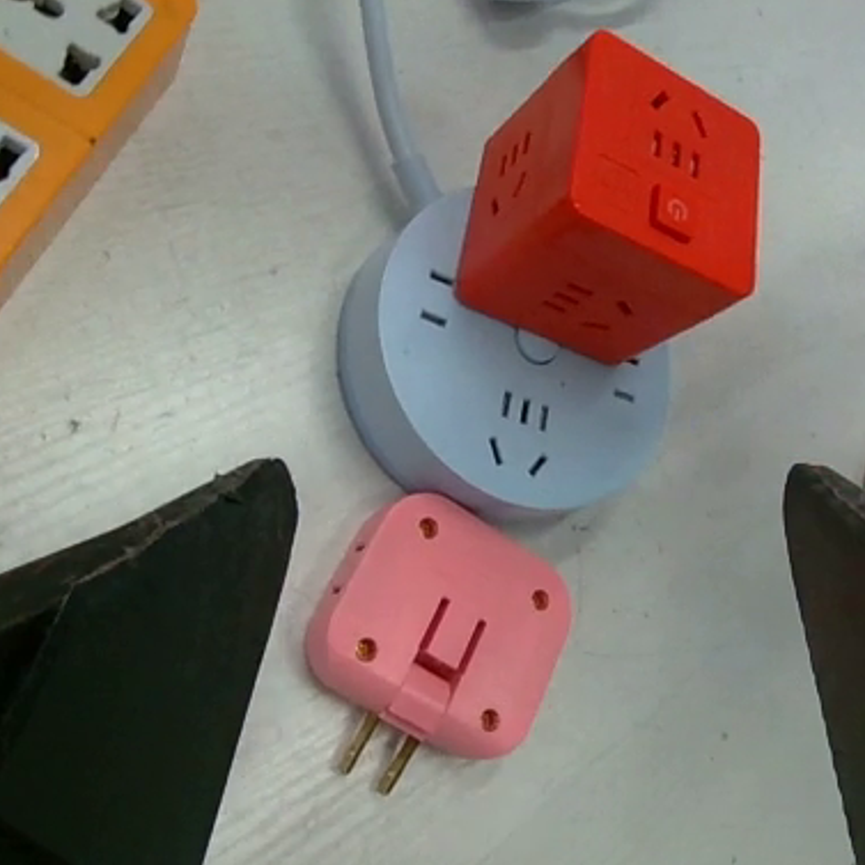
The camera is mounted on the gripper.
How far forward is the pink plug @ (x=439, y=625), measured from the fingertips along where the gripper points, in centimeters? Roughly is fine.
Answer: 2 cm
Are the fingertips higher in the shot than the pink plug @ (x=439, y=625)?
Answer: yes
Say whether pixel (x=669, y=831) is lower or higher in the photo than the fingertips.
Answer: lower
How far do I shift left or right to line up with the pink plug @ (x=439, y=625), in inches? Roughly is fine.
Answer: 1 in left
